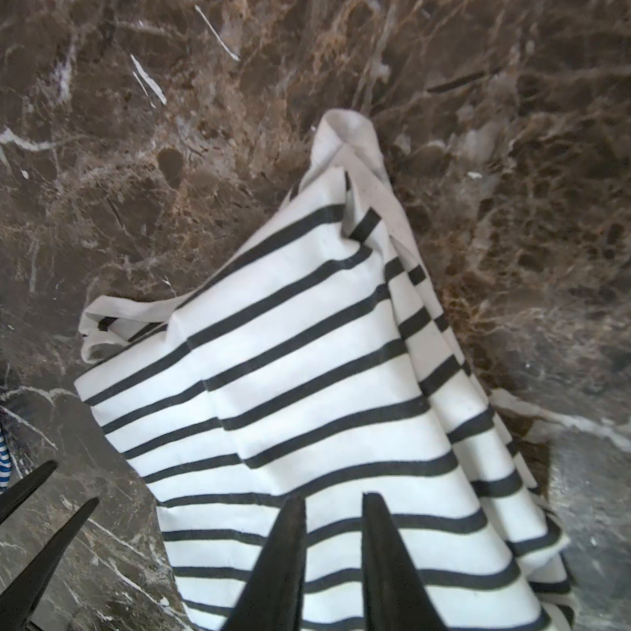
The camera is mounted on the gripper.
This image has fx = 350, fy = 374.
In the approach direction, what's the distance between the fingertips and the striped cloth at <300, 384>? Roughly is fine. Answer: Looks like 5 cm.
How should I move, left or right, to get my gripper in line with the striped cloth at <300, 384>? Answer: Hmm, left.
